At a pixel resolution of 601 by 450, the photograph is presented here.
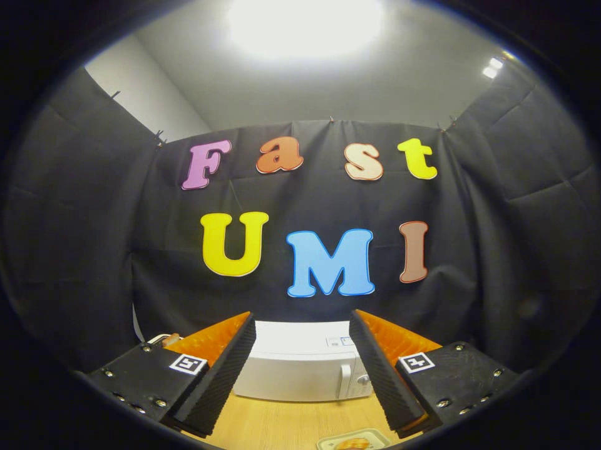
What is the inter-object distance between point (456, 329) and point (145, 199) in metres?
1.72

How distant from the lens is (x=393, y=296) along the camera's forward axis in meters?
0.72

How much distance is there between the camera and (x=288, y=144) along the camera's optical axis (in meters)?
0.92

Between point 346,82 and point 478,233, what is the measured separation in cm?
179.9

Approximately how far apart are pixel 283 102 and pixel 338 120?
1.15 metres

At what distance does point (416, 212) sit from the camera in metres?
0.79

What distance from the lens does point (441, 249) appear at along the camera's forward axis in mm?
742

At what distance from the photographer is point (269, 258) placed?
2.549 feet

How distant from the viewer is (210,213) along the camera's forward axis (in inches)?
33.27

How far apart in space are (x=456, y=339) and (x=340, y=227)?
0.86 metres

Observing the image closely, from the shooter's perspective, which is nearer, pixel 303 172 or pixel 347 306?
pixel 347 306

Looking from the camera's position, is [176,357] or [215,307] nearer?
[176,357]

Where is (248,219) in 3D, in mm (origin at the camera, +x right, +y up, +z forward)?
(-215, 26, 824)

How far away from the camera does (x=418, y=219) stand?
0.79 meters

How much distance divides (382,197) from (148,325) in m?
1.35

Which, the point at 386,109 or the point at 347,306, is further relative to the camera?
the point at 386,109

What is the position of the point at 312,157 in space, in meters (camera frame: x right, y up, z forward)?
(0.054, 0.353, 0.891)

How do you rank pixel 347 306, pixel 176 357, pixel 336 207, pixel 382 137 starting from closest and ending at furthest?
pixel 176 357 → pixel 347 306 → pixel 336 207 → pixel 382 137

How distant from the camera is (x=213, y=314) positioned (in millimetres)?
731

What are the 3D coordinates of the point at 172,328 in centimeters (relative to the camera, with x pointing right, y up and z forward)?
(-60.9, -54.8, 70.5)

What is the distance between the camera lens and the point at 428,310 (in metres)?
0.69

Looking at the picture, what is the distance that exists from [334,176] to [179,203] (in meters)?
0.74

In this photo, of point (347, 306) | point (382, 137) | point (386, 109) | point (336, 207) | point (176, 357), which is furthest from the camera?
point (386, 109)
